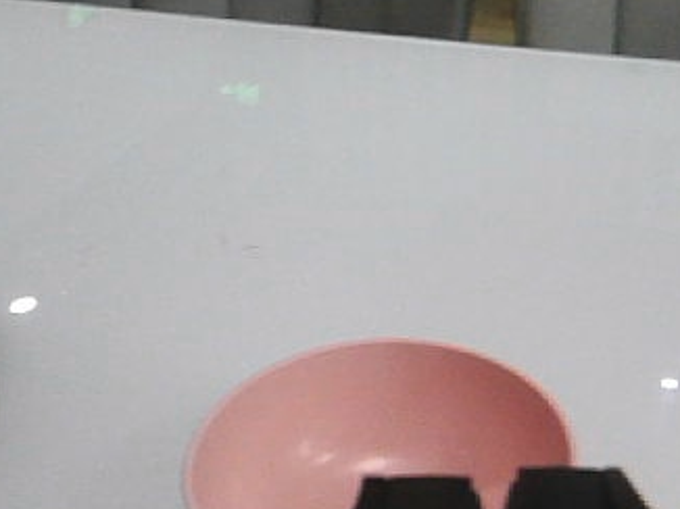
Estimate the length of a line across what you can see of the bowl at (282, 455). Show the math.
Actual span: about 13.0 cm
Edges: (191, 507), (551, 401)
Apparent span = sqrt((551 - 191)^2 + (507 - 401)^2) = 375 px
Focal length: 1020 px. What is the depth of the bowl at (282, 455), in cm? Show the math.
Depth = focal length * actual span / apparent span = 1020 * 13.0 / 375 = 35.4 cm
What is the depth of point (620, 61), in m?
0.86
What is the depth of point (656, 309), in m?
0.54
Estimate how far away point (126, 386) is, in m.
0.47
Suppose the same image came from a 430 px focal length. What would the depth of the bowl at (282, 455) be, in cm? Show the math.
Depth = focal length * actual span / apparent span = 430 * 13.0 / 375 = 14.9 cm
